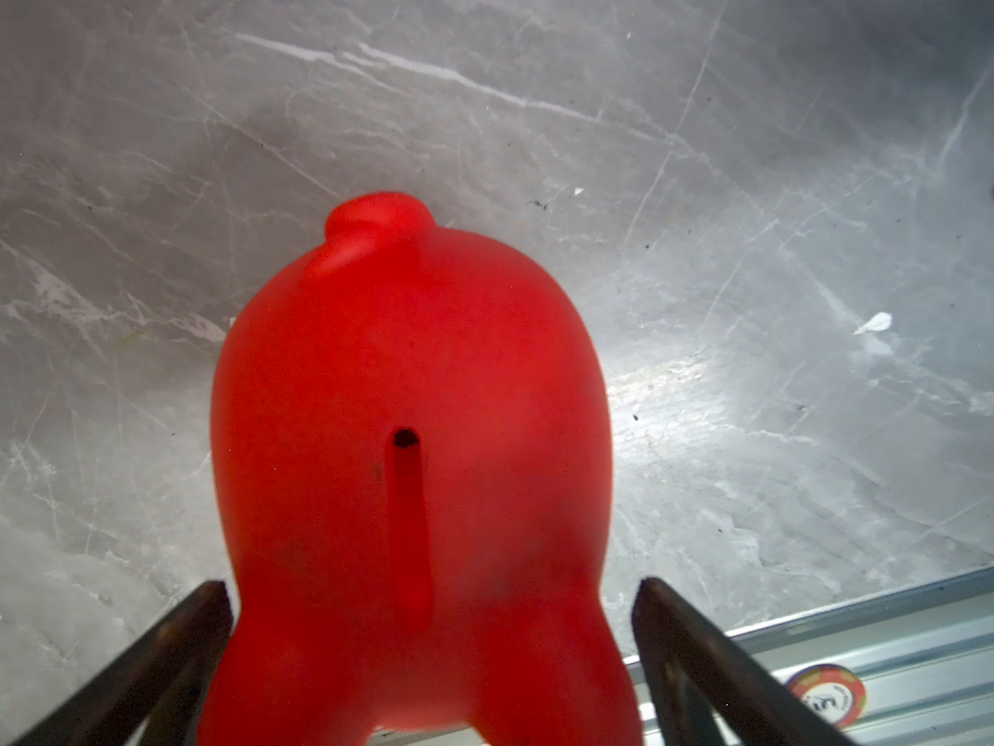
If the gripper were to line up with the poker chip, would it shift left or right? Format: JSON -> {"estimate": "right"}
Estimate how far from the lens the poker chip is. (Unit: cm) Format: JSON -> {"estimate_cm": 20.6}
